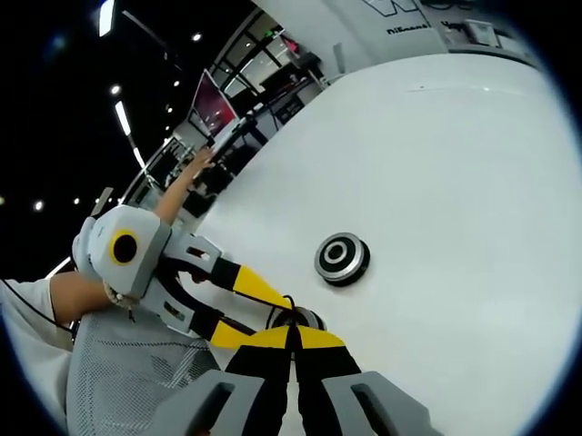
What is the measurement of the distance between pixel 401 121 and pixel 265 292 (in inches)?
11.68

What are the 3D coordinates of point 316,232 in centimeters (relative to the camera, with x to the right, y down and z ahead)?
(2.5, 0.2, 20.0)

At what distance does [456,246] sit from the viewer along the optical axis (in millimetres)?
102

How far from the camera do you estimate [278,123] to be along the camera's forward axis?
73.23 inches

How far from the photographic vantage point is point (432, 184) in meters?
0.141

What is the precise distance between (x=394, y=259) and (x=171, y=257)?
185 millimetres

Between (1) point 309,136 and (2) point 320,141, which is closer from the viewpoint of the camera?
(2) point 320,141

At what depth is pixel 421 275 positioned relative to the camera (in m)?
0.110

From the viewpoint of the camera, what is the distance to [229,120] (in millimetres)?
562

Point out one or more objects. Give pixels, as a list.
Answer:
- thin black rubber ring (292,303)

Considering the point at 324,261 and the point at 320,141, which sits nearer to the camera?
the point at 324,261

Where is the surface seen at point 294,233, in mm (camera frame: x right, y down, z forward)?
(1, 3, 222)

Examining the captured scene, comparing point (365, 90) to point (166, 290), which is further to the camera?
point (365, 90)

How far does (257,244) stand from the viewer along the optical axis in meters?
0.255

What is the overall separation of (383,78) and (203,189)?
3.933 metres

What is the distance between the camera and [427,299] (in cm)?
9.8

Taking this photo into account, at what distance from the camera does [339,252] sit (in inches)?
5.70

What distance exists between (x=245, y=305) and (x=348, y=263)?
0.422ft
